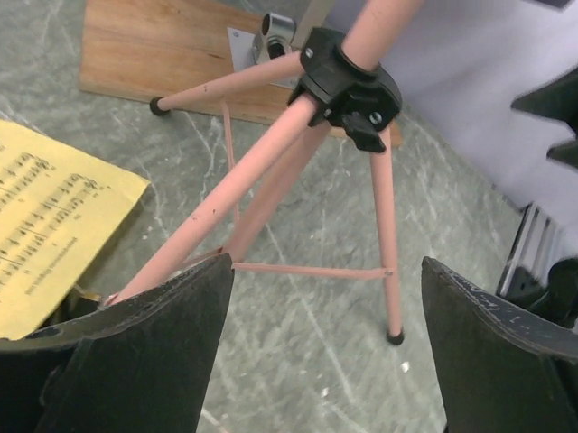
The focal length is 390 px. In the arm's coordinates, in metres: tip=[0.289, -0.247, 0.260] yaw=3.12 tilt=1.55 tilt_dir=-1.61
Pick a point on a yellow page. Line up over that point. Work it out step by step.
Yellow page: pixel (48, 198)
Spot straight below the gripper: (198, 397)
Offset right in the picture ≈ -0.157 m
Offset up in the picture ≈ 0.127 m
Picture right, in the arm's axes = (cos(yaw), sin(yaw)) = (cos(3.12), sin(3.12)) = (-1.000, 0.022)
Picture up, in the arm's axes = (-sin(yaw), cos(yaw)) = (-0.022, -1.000)
Move = offset right · picture right + offset up · picture up = -0.157 · (-1.000, 0.022) + 0.127 · (-0.022, -1.000) = (0.154, -0.130) m
New position = tip + move = (0.289, -0.247) + (0.154, -0.130) = (0.443, -0.377) m
Length of the move = √(0.154² + (-0.130)²) = 0.202 m
Already lined up (within 0.02 m)? 0.202 ≥ 0.02, so no
